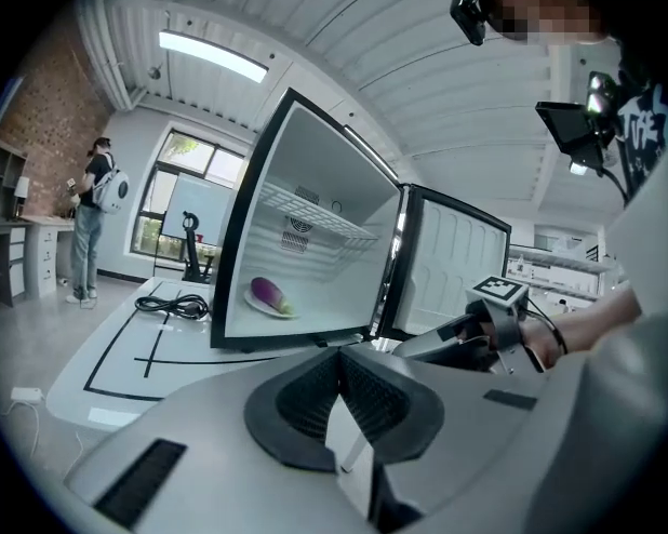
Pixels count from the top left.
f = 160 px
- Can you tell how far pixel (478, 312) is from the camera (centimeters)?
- approximately 15.0cm
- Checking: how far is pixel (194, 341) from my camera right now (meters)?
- approximately 0.231m
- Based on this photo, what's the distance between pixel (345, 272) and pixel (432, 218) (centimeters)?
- approximately 32.9cm
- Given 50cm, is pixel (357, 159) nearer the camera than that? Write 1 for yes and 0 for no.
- 1
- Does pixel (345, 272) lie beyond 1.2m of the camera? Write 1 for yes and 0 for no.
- 0
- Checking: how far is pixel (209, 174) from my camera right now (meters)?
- approximately 2.327m
